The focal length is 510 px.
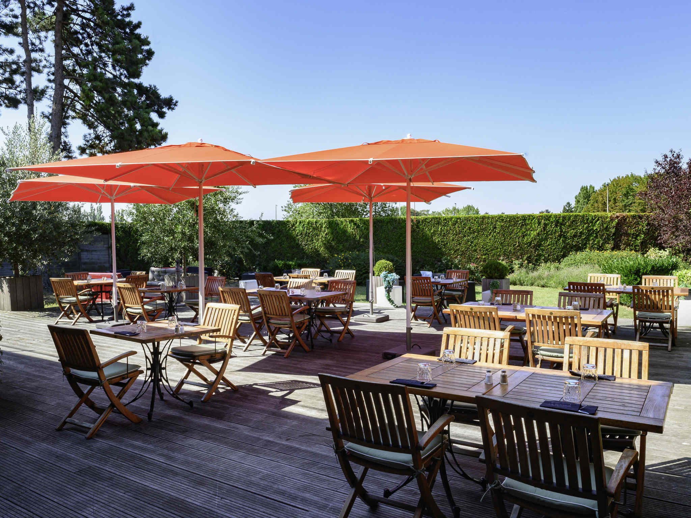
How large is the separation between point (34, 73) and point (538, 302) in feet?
62.5

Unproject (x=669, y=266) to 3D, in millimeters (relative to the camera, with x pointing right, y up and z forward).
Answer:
(7784, -174, 12164)

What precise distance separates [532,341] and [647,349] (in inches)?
92.0

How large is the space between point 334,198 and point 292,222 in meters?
10.1

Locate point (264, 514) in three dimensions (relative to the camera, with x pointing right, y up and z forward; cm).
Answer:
(-51, -160, 316)

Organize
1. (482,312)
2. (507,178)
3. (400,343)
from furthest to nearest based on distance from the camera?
(400,343) > (507,178) > (482,312)

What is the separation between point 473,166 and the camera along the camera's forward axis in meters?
6.52

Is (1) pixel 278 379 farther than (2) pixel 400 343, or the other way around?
(2) pixel 400 343

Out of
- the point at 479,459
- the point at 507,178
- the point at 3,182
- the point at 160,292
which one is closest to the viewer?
the point at 479,459

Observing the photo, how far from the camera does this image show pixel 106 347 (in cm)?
841

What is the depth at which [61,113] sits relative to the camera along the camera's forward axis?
18.5 meters

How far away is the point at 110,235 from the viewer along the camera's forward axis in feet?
64.2

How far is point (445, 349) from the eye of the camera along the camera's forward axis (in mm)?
4375

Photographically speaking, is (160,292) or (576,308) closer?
(576,308)

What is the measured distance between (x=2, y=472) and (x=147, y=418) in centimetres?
129

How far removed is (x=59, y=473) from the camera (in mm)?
3793

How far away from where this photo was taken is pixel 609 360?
146 inches

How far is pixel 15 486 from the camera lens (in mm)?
3607

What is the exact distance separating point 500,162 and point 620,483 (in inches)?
160

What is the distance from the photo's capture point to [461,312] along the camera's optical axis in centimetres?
591

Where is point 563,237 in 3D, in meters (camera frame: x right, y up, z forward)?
(7.78, 0.76, 18.06)

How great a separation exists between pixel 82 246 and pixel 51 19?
8334mm
